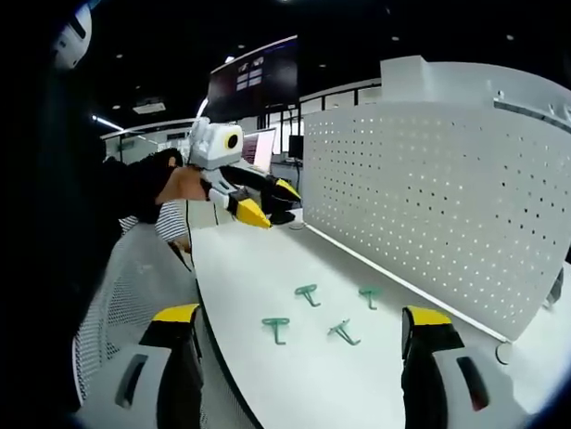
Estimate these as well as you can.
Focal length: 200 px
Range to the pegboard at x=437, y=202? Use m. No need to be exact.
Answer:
That's 0.27 m.
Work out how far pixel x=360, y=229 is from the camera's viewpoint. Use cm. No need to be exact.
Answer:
45 cm.
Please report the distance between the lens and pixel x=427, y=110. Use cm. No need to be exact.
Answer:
Depth: 24 cm.
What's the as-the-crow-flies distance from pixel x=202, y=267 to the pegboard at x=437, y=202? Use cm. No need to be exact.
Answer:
That's roughly 51 cm.
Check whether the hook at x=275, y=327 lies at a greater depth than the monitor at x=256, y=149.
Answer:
no
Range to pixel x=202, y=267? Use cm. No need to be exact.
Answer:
About 43 cm.
